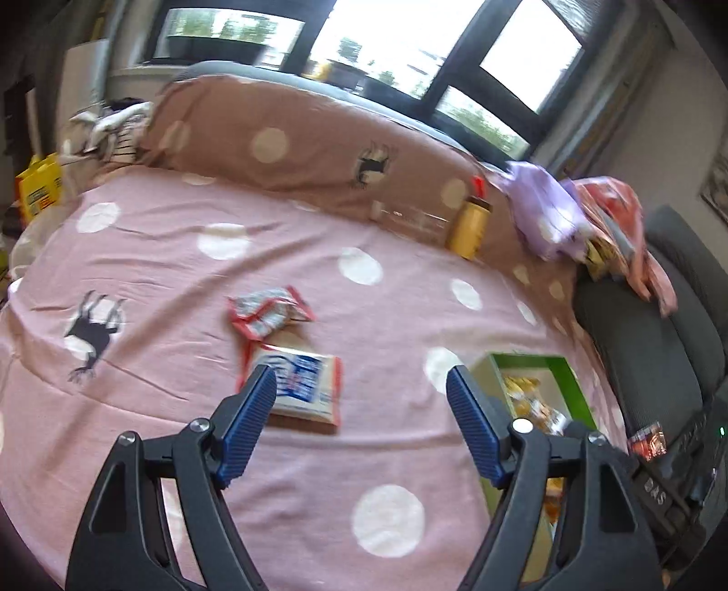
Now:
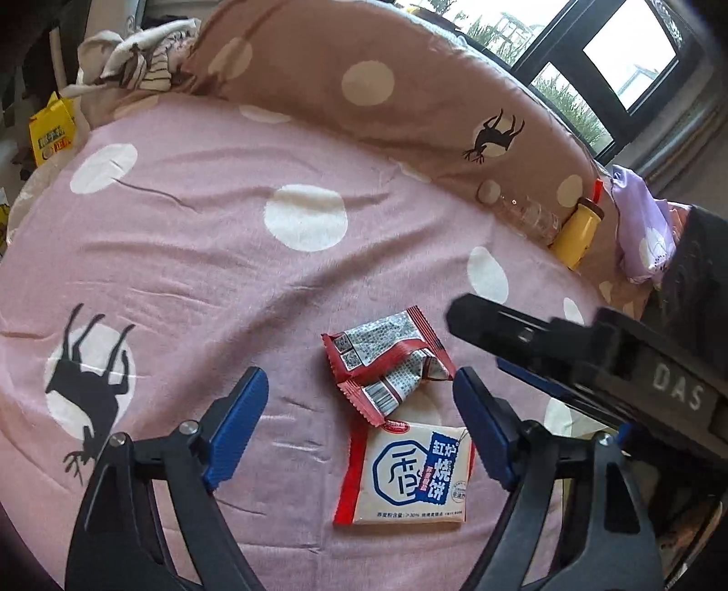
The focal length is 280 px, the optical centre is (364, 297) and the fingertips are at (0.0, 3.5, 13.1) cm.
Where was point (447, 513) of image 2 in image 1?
[315, 411]
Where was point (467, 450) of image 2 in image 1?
[330, 368]
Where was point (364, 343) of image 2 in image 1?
[251, 302]
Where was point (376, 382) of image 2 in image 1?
[257, 321]
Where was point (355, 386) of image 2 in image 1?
[244, 324]
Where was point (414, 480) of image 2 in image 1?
[284, 381]
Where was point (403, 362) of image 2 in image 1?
[272, 308]
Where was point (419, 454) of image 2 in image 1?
[287, 364]
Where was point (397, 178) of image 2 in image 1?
[290, 212]
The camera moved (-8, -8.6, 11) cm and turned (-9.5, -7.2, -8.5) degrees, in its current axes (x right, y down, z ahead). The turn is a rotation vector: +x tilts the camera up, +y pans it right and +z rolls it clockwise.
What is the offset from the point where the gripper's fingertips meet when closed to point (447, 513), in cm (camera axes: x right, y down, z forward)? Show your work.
Match in image 1: (315, 411)
Lens distortion: too large to triangulate
Depth by eye ≈ 13.6 cm
Right of the camera ≈ 5.4 cm
Down from the camera ≈ 14.1 cm
From the fingertips = (right, down, depth) − fingertips = (5.4, 14.1, 13.6) − (0.0, 3.5, 13.1) = (5.4, 10.6, 0.5) cm
Between the fingers? no
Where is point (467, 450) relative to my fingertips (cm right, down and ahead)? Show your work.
Match in image 1: (330, 368)
Lens distortion: too large to triangulate
Depth by eye ≈ 16.7 cm
Right of the camera ≈ 7.3 cm
Down from the camera ≈ 10.8 cm
From the fingertips = (right, down, depth) − fingertips = (7.3, 10.8, 16.7) − (0.0, 3.5, 13.1) = (7.3, 7.3, 3.6) cm
Between the fingers? no
